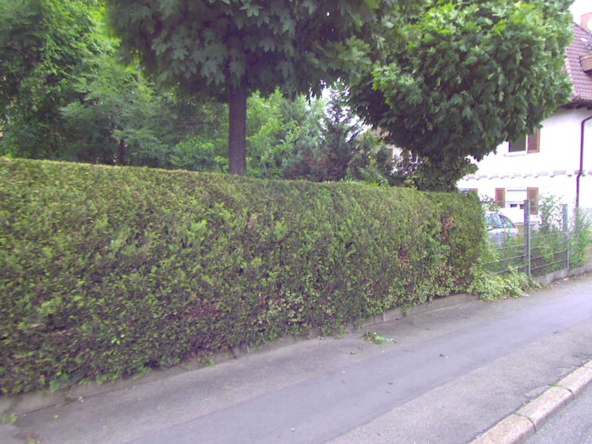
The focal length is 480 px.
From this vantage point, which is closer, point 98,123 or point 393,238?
point 393,238

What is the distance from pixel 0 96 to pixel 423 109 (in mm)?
8229

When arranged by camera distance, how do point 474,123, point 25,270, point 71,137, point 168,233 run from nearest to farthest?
point 25,270, point 168,233, point 474,123, point 71,137

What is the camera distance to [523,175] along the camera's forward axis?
25.7m

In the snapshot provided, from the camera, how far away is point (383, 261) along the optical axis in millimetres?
5646

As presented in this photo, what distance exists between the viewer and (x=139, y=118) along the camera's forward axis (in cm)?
816

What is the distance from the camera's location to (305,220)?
458 centimetres

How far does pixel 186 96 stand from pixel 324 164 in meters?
5.41

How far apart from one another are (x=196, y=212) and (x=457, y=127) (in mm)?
4607

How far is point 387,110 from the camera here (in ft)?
24.2

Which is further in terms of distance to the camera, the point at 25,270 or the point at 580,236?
the point at 580,236

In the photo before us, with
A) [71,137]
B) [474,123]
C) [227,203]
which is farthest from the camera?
[71,137]

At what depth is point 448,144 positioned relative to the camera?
6969 mm

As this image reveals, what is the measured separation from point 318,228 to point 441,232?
2846 mm

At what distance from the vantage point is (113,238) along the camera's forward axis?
3211 mm

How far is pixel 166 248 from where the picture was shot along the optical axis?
3510 millimetres

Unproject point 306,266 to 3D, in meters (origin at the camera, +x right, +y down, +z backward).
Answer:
(0.09, 0.42, -4.66)

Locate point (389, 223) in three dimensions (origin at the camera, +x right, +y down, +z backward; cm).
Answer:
(108, 1, -569)

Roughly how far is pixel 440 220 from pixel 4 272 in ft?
17.7

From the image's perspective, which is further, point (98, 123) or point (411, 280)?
point (98, 123)

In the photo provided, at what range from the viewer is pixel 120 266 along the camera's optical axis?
326 cm

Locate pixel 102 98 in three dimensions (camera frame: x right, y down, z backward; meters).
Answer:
(-3.40, -2.08, -8.02)

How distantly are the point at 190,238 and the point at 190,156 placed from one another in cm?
540
